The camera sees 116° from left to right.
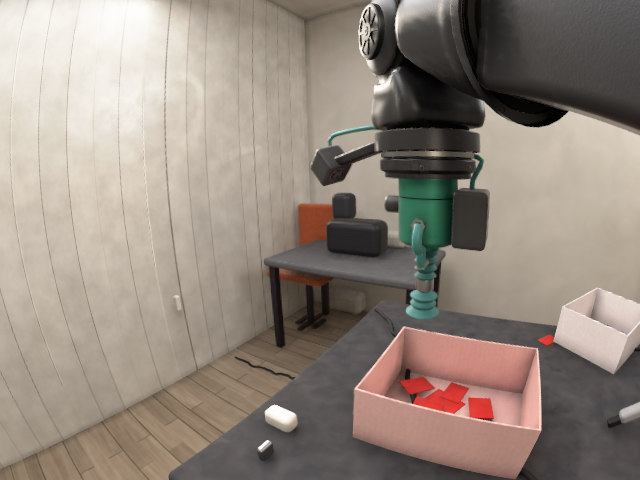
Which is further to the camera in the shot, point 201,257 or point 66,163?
point 201,257

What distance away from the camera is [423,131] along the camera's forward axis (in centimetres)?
15.9

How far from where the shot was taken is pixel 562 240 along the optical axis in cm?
167.3

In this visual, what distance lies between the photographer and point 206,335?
6.112ft

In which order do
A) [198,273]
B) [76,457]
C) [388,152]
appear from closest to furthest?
[388,152] → [76,457] → [198,273]

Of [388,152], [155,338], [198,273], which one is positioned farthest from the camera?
[198,273]

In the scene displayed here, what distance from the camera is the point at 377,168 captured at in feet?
7.62

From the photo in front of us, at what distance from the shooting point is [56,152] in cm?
101.2

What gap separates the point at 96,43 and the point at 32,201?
31.76 inches

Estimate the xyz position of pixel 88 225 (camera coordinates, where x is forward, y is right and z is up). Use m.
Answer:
(1.195, -1.079, 0.068)

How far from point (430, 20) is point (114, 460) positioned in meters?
1.73

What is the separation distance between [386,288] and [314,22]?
237.7 centimetres

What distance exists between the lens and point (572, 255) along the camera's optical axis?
5.397 feet

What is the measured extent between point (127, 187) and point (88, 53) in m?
0.72

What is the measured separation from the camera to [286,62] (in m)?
2.25

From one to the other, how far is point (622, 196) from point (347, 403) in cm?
216.2

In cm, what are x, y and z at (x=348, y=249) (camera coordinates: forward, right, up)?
(193.1, 17.5, -5.8)

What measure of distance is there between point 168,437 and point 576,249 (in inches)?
104.28

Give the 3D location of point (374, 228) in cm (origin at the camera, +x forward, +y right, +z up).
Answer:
(182.0, 31.8, 6.7)

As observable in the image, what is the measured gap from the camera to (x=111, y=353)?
4.289 ft

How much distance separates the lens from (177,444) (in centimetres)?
117.0

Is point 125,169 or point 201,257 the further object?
point 201,257

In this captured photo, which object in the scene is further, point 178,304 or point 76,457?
point 178,304
